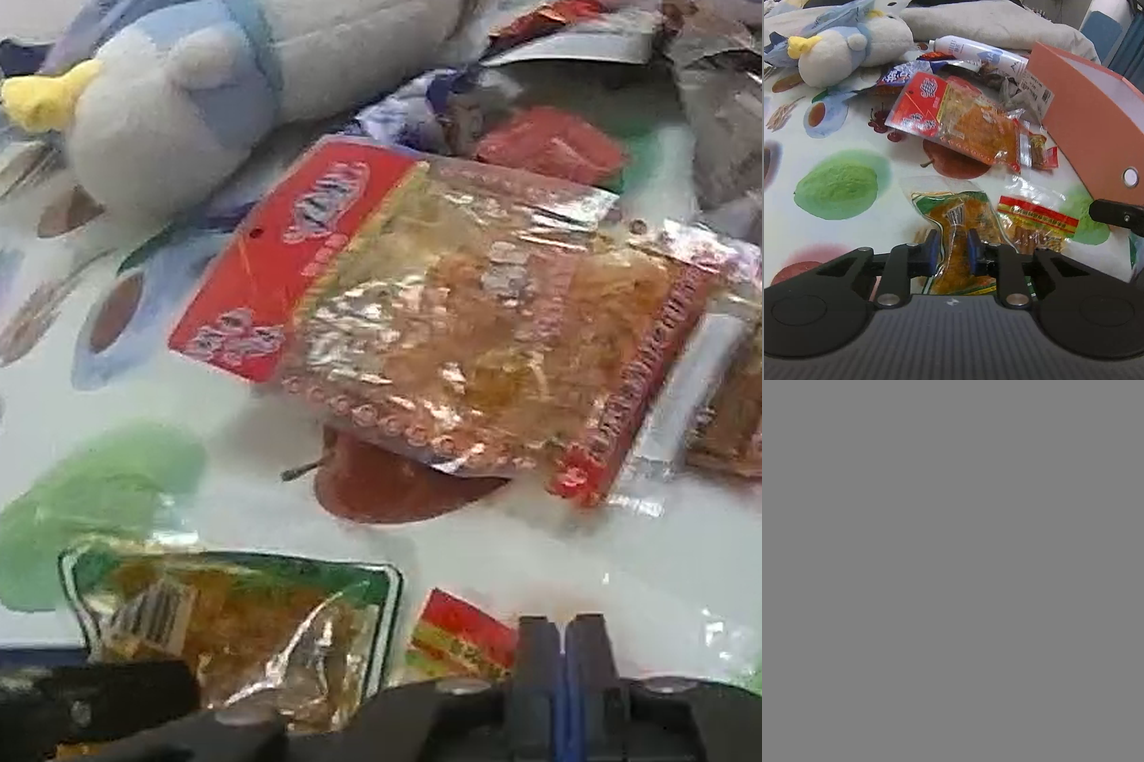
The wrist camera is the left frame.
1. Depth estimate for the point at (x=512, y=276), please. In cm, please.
The point at (x=512, y=276) sits about 30.2 cm away.
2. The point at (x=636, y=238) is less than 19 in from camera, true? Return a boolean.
True
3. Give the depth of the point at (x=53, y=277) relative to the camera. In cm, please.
Somewhere near 52.9 cm.
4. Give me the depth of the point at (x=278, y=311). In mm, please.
Roughly 325 mm.
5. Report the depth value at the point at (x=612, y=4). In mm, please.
The point at (x=612, y=4) sits about 458 mm away.
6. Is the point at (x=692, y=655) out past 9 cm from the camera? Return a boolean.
True
